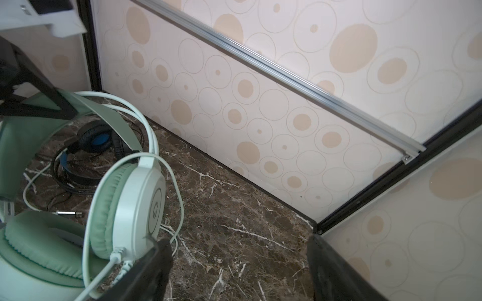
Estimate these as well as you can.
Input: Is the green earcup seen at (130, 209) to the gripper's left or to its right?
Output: Compared with the jaws, the green earcup seen at (130, 209) is off to the left.
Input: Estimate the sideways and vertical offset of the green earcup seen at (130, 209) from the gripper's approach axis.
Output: The sideways and vertical offset from the gripper's axis to the green earcup seen at (130, 209) is 0.100 m to the left and 0.030 m down.
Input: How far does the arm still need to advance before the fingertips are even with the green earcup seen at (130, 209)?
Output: Along the gripper's pointing direction, the green earcup seen at (130, 209) lies ahead of the fingertips by 0.056 m.
